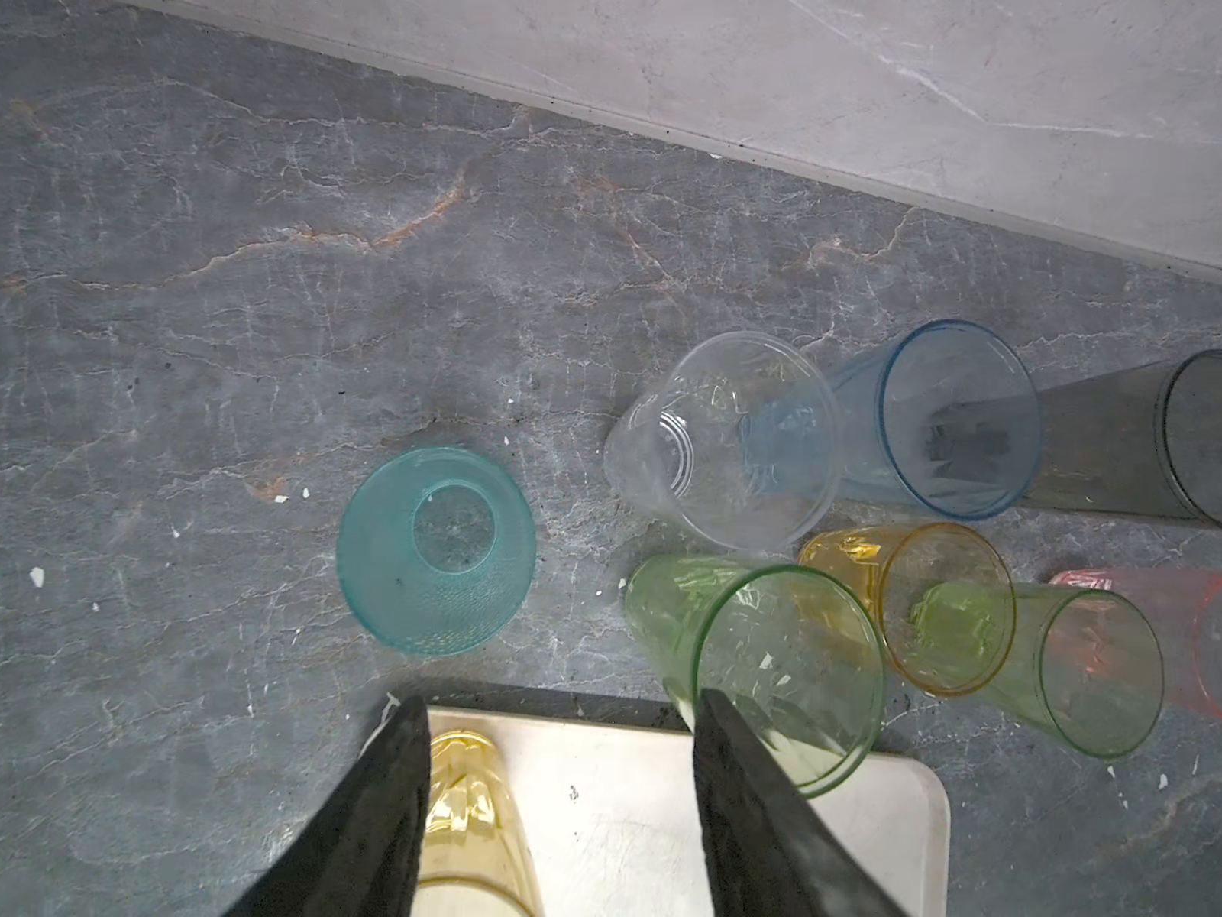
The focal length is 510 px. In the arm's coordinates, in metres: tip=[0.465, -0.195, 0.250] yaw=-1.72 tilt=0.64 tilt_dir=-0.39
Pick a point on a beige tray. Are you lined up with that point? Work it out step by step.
Beige tray: pixel (598, 781)
Spot straight below the gripper: (513, 614)
Error right in the picture ≈ 0.062 m
Error up in the picture ≈ -0.112 m
Picture right, in the arm's axes = (cos(yaw), sin(yaw)) = (cos(-1.72), sin(-1.72)) = (-0.149, -0.989)
Picture up, in the arm's axes = (-sin(yaw), cos(yaw)) = (0.989, -0.149)
Move = error right × picture right + error up × picture up = 0.062 × (-0.149, -0.989) + (-0.112) × (0.989, -0.149) = (-0.120, -0.045) m
Target = tip + move = (0.465, -0.195) + (-0.120, -0.045) = (0.345, -0.240) m
Distance to move = √((-0.120)² + (-0.045)²) = 0.128 m
Lined up (within 0.02 m)? 0.128 ≥ 0.02, so no
